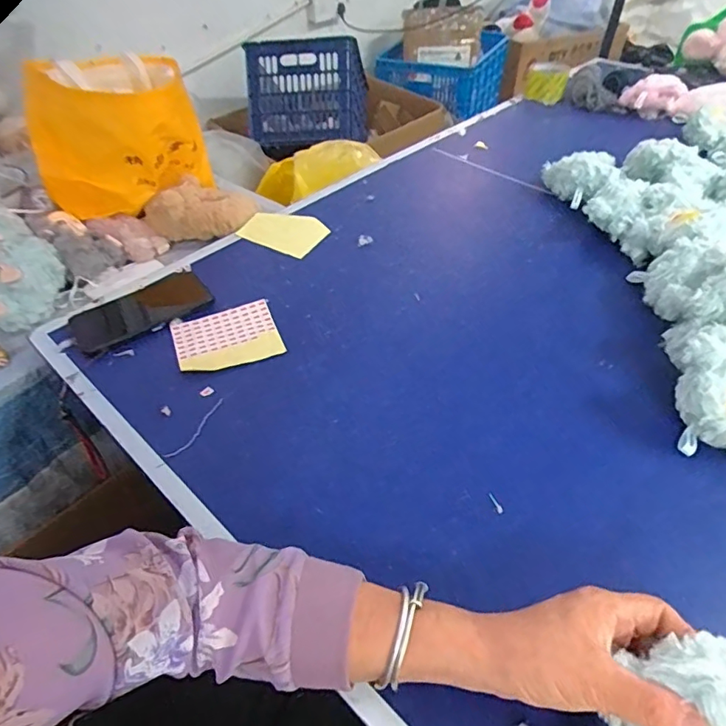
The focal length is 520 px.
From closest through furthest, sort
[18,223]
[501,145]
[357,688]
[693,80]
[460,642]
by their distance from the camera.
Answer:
[460,642] → [357,688] → [18,223] → [501,145] → [693,80]

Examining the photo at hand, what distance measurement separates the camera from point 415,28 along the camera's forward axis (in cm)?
204.5

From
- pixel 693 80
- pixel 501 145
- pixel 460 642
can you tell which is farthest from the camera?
pixel 693 80

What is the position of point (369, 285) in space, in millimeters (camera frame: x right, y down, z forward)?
(8, -101, 675)

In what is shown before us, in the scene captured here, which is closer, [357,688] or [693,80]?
[357,688]

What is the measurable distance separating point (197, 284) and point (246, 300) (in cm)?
7.3

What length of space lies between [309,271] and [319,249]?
50 millimetres

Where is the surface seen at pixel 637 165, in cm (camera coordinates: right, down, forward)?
(44.3, -31.8, 83.0)

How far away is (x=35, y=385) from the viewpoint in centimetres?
60.5

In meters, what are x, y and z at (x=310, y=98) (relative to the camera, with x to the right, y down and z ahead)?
(-0.151, -0.767, 1.494)

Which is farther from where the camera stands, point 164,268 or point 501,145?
point 501,145

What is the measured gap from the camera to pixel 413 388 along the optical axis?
1.844 ft

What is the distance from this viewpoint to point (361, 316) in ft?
2.07

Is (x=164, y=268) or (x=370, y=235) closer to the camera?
(x=164, y=268)

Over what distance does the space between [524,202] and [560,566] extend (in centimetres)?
61.8

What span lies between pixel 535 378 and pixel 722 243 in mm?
293

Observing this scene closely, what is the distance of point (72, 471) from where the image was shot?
0.70 metres

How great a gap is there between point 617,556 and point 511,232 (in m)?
0.51

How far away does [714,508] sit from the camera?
1.499 ft

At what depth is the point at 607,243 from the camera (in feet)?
2.44

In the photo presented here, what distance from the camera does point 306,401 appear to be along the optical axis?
1.805 ft

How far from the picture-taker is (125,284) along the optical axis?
0.68m

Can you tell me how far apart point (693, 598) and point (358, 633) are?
26.9 cm
